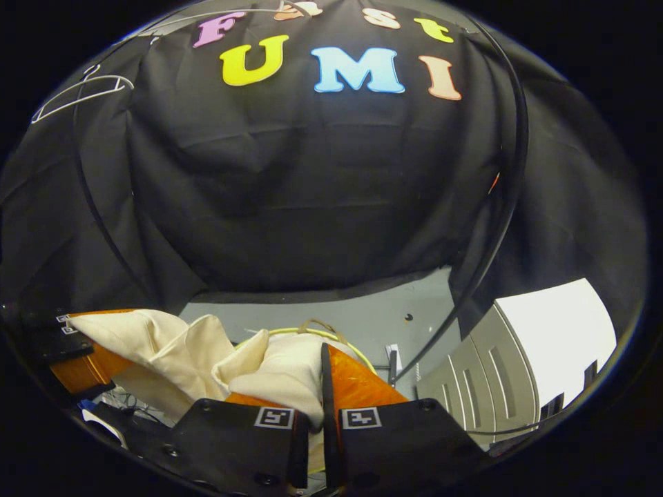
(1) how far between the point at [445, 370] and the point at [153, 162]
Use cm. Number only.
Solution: 131.2
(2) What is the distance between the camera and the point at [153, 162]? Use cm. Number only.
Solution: 61.6
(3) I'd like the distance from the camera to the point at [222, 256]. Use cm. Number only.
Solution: 101.8
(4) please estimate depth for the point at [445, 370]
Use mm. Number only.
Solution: 474
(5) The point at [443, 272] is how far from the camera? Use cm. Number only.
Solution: 133.8
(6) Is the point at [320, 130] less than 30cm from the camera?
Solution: No
